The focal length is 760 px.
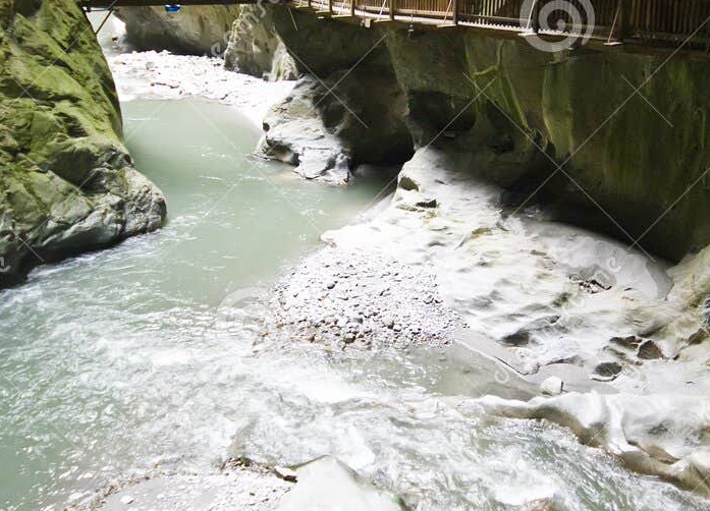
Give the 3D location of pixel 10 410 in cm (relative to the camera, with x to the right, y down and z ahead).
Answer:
(-476, 212, 1124)

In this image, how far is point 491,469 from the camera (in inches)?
377

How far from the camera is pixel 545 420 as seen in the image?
1054 centimetres

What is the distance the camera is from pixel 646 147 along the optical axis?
14402 millimetres

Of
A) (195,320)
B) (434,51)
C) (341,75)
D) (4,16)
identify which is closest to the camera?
(195,320)

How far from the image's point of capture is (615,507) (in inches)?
353

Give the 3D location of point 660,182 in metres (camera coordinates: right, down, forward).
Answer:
(5.88, -1.41, 14.23)

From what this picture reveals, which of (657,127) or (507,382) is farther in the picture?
(657,127)

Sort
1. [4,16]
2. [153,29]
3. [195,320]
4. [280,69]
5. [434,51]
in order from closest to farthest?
[195,320], [4,16], [434,51], [280,69], [153,29]

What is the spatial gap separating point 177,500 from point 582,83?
36.2 feet

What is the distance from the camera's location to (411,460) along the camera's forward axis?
384 inches

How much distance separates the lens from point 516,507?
895 cm

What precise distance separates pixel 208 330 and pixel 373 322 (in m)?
2.79

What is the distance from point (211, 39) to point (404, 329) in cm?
2976

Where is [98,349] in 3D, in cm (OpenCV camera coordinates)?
(-404, 145, 1263)

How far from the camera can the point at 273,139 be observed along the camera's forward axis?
2394 cm

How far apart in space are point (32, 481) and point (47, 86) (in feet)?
33.3

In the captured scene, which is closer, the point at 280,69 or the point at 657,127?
the point at 657,127

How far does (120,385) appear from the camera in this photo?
38.2 ft

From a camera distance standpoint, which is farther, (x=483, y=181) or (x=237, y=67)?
(x=237, y=67)

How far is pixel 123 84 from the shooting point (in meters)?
34.4

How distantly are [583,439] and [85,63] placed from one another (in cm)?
1487

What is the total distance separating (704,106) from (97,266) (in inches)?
475
